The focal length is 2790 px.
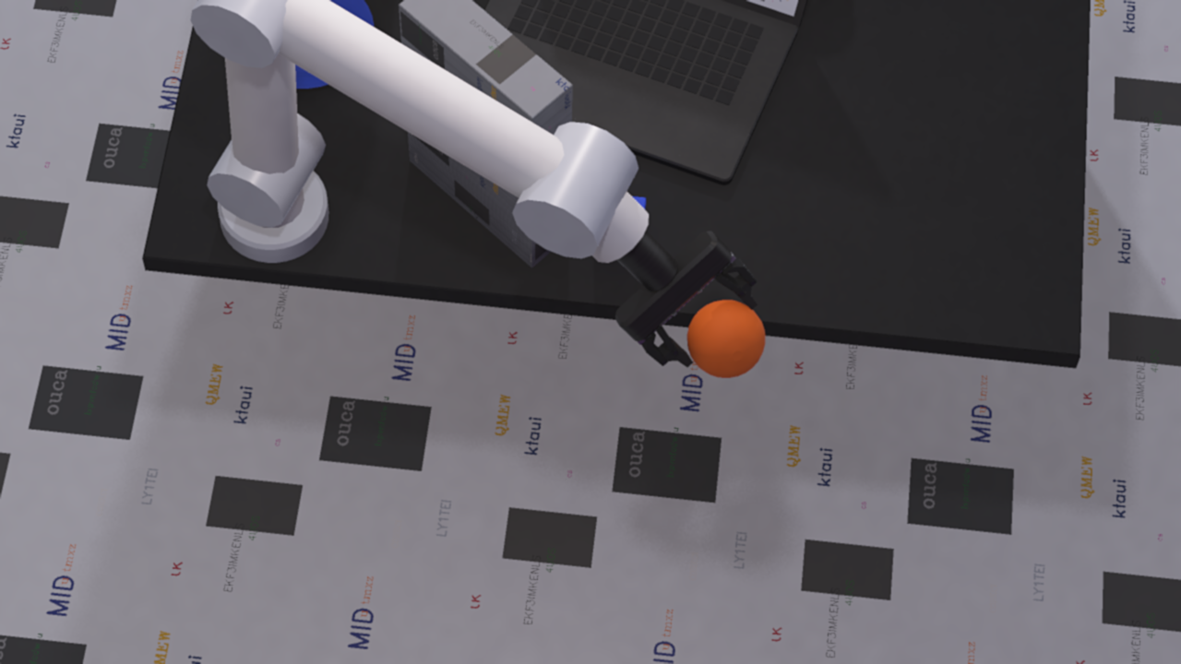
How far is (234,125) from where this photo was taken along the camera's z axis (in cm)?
279.4

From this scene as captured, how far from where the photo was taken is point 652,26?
3.106 m

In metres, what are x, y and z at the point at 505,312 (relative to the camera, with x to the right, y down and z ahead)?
(-0.116, -0.027, 3.785)

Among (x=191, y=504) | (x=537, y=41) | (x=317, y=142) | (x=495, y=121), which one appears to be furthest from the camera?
(x=191, y=504)

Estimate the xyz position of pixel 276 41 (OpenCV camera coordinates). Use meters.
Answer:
(-0.292, -0.271, 2.595)

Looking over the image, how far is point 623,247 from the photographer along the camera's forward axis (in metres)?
2.664

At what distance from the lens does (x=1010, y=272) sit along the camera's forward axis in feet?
9.769

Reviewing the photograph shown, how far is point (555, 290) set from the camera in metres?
2.957

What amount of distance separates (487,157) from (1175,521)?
1.407 metres

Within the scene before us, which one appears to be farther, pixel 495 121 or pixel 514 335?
pixel 514 335

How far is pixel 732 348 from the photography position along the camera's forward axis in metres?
2.742

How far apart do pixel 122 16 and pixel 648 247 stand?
1.548 meters

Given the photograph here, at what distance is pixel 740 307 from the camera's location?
2.758 m

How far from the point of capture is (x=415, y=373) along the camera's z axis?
3.737 m

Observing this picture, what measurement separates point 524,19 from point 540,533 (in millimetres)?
802

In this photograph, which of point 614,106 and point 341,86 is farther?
point 614,106

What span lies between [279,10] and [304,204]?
0.404m

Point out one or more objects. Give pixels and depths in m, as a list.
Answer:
- laptop (664,69): 3.080 m
